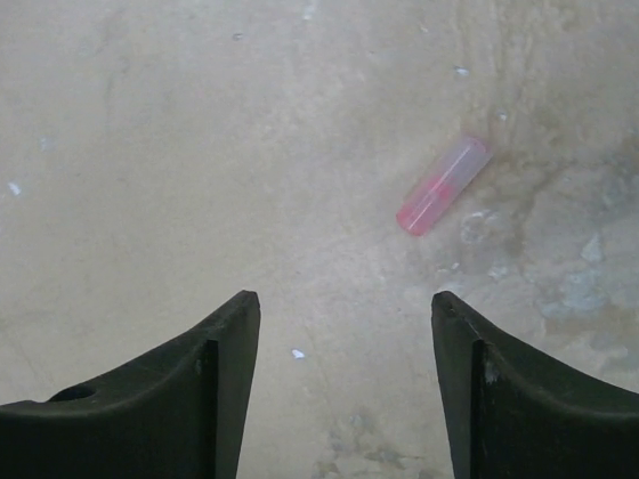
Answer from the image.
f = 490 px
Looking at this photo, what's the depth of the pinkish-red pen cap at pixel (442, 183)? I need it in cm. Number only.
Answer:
17.3
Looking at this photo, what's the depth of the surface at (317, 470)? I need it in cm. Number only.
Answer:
26.3
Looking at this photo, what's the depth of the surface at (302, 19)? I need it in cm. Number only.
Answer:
16.8
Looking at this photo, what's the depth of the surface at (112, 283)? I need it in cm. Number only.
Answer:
25.9
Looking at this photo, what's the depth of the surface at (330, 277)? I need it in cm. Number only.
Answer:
20.8
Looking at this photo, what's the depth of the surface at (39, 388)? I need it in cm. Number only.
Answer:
33.0
